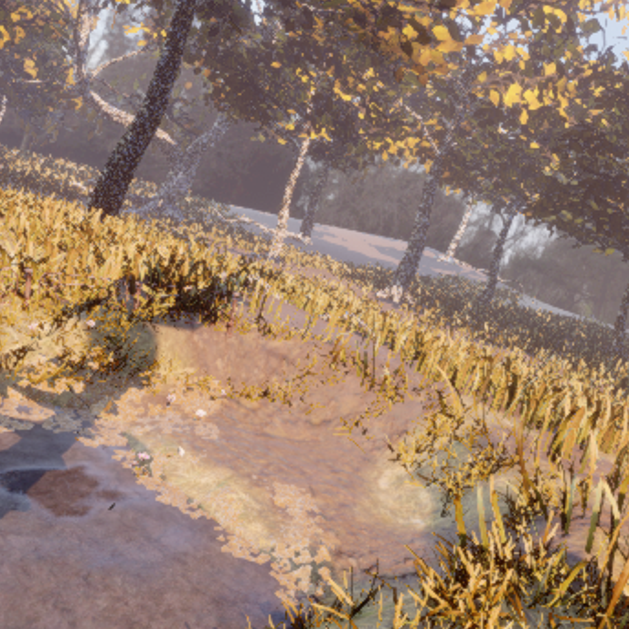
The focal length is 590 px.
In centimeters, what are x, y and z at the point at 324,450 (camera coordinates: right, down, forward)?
(28, 258, 1168)

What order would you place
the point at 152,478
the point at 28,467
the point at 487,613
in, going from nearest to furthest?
the point at 487,613, the point at 28,467, the point at 152,478

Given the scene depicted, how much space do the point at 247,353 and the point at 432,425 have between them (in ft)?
14.4

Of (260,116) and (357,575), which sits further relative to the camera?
(260,116)

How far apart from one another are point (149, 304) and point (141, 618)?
305 inches

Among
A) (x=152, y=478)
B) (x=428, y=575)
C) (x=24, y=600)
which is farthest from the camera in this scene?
(x=152, y=478)

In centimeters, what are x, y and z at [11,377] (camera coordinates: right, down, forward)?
(-506, 100, 1077)

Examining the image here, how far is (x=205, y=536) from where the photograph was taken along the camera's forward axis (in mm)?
8103

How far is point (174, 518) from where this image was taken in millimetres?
8323

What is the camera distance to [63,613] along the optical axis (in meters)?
6.09

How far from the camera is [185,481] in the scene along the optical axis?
30.4 ft

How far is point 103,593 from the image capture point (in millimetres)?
6517

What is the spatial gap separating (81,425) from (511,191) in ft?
133

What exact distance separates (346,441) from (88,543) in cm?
576

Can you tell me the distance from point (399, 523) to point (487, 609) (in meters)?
4.61

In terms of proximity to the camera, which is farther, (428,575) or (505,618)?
(428,575)

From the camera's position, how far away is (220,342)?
13340 mm

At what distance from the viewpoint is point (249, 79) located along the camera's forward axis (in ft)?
135

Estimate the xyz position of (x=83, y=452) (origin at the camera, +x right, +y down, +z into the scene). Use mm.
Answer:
(-3360, 1993, 9403)

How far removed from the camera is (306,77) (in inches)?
1714

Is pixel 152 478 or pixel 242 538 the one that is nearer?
pixel 242 538

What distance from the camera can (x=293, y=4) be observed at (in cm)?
2998

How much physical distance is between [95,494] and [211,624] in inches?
106
